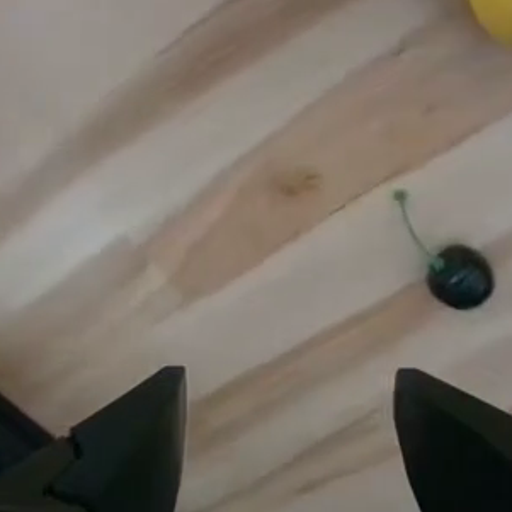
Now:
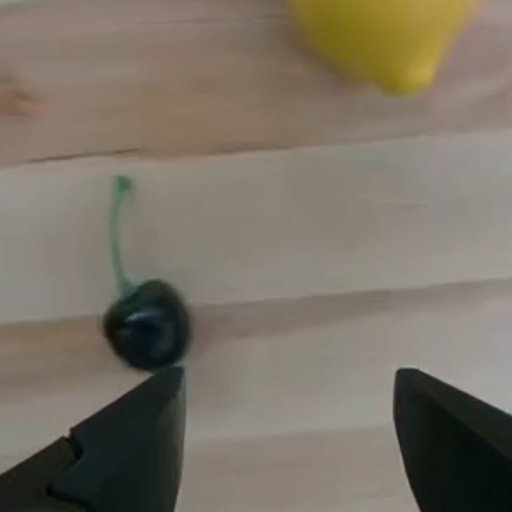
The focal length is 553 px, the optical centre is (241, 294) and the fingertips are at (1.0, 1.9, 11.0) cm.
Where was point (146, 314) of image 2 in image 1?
[461, 275]
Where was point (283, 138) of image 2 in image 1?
[499, 112]
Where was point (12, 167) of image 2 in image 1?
[324, 221]
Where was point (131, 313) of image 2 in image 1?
[451, 278]
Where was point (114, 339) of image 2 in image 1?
[443, 297]
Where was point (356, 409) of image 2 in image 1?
out of view
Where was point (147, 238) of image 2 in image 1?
[431, 221]
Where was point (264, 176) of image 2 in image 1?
[499, 139]
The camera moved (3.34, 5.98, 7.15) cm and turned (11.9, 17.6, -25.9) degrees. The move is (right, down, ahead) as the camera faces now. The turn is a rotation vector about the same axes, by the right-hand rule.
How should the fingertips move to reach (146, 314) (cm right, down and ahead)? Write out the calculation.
In image 1: (461, 275)
Lens distortion: small
With the camera's turn undone = (461, 275) rotated by (-11.9, -17.6, 25.9) degrees = (251, 443)
Disparity in y = 443 - 314 = 129 px
Pixels from centre = 443 - 294 = 149 px
Depth = (focal length × move down - pixels from centre × move ahead) / disparity = (553 × 5.98 - 149 × 7.15) / 129 = (3306.94 - 1065.35) / 129 = 2241.59 / 129 = 17.4 cm
Right of the camera = (x - centre x) × depth / focal length = (146 - 241) × 17.4 / 553 = -3.0 cm
Down from the camera = (y - centre y) × depth / focal length = (314 - 294) × 17.4 / 553 = 0.6 cm
From the fingertips = (right, down, depth) - fingertips = (-3.0, 0.6, 17.4) - (1.0, 1.9, 11.0) = (-4.0, -1.3, 6.4) cm
Between the fingers? no
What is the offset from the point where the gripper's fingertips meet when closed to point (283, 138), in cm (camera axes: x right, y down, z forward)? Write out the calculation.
In image 1: (499, 112)
Lens distortion: small
With the camera's turn undone = (499, 112) rotated by (-11.9, -17.6, 25.9) degrees = (335, 320)
Disparity in y = 320 - 138 = 182 px
Pixels from centre = 320 - 294 = 26 px
Depth = (focal length × move down - pixels from centre × move ahead) / disparity = (553 × 5.98 - 26 × 7.15) / 182 = (3306.94 - 185.9) / 182 = 3121.04 / 182 = 17.1 cm
Right of the camera = (x - centre x) × depth / focal length = (283 - 241) × 17.1 / 553 = 1.3 cm
Down from the camera = (y - centre y) × depth / focal length = (138 - 294) × 17.1 / 553 = -4.8 cm
From the fingertips = (right, down, depth) - fingertips = (1.3, -4.8, 17.1) - (1.0, 1.9, 11.0) = (0.3, -6.7, 6.1) cm
Between the fingers? no
